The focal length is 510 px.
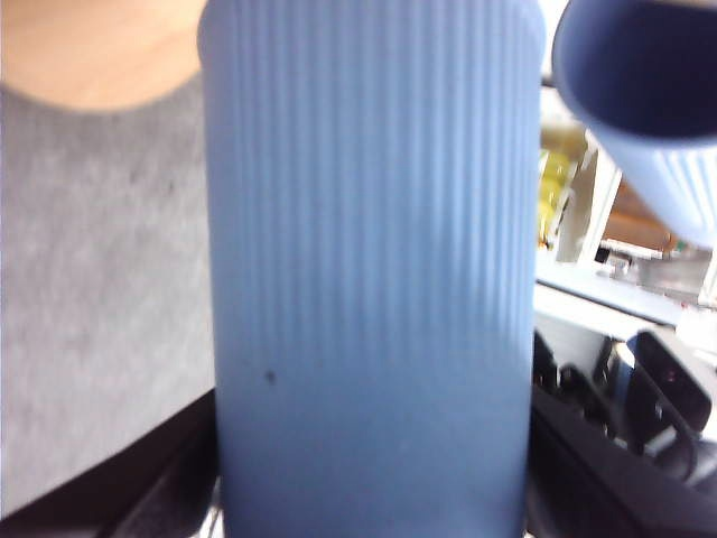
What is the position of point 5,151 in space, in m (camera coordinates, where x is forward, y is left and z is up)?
(0.176, 0.127, 0.040)

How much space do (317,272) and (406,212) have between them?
16 mm

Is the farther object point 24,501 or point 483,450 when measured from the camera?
point 24,501

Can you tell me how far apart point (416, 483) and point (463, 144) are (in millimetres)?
53

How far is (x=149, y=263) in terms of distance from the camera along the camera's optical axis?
260 mm

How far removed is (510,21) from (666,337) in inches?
11.04

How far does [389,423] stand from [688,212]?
148mm

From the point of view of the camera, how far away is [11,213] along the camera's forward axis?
18.5cm

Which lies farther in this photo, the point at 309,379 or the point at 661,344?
the point at 661,344

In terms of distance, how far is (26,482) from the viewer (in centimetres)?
23.1

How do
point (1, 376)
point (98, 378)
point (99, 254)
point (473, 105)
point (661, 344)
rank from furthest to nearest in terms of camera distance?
point (661, 344)
point (98, 378)
point (99, 254)
point (1, 376)
point (473, 105)

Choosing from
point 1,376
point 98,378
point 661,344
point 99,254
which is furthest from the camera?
point 661,344

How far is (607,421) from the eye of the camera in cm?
29.6

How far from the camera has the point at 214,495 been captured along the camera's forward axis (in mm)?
106

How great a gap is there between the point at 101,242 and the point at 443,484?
0.660ft

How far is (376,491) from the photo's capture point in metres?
0.080

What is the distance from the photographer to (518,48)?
0.080 meters

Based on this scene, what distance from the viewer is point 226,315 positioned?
84 millimetres

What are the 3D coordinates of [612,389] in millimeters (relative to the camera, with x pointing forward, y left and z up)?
(313, -146, -74)

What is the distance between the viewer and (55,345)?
0.223 m

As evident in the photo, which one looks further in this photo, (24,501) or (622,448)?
(24,501)

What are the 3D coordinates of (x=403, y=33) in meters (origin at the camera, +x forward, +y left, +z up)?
(0.073, -0.004, 0.034)

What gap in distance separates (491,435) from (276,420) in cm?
3.6
